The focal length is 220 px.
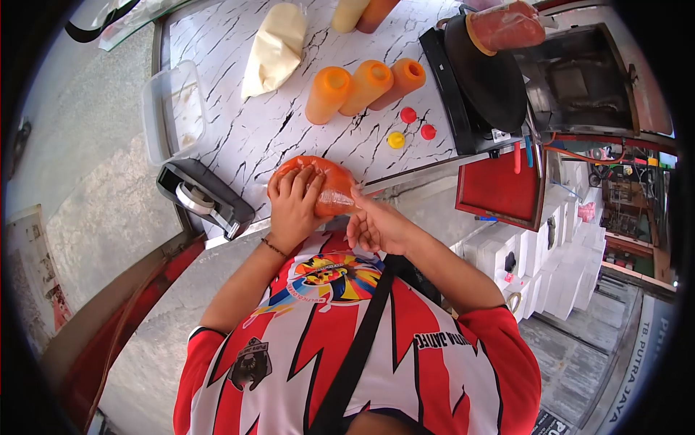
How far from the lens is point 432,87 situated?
19.30 inches

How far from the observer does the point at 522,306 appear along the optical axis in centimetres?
183.4

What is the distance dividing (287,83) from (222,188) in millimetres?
260

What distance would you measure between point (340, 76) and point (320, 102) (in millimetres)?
60

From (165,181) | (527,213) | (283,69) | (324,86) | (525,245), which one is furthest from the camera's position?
(525,245)

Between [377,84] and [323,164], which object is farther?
[323,164]

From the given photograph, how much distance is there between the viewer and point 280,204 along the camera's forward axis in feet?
1.316

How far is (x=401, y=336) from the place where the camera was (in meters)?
0.223

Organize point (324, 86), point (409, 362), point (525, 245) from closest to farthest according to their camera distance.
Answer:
1. point (409, 362)
2. point (324, 86)
3. point (525, 245)

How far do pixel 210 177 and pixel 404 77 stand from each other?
40.9 centimetres

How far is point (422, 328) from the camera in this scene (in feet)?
0.761

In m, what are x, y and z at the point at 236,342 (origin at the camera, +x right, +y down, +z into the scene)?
(-0.135, 0.152, 0.222)

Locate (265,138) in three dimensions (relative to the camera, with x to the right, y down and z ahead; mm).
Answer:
(-165, -167, 416)

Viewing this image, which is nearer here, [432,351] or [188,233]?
[432,351]

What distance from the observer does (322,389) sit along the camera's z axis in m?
0.166

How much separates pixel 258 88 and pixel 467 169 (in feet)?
4.838

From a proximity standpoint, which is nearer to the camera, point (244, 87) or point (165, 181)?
point (165, 181)

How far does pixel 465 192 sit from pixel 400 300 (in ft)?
4.626

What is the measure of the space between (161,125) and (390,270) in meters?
0.601

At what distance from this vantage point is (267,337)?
221 millimetres

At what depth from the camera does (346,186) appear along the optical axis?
1.289 feet

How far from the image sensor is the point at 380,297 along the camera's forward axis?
1.036 ft

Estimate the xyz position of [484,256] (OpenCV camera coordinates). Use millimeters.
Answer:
(1386, 361, 1875)
